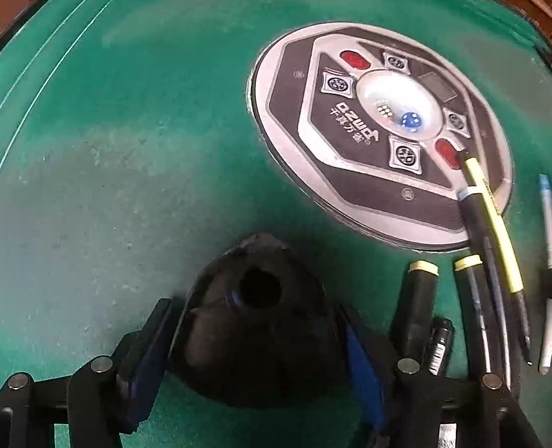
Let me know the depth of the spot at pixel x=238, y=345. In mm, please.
Its depth is about 98 millimetres.
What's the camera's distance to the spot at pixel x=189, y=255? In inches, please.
Maybe 5.0 inches.
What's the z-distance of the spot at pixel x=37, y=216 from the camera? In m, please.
I'd estimate 0.126 metres.
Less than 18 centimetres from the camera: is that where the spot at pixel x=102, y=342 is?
Yes
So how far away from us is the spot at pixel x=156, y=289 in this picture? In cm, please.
12.1 centimetres, roughly.
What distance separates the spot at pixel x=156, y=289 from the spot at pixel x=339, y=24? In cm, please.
My estimate is 23.2 centimetres.
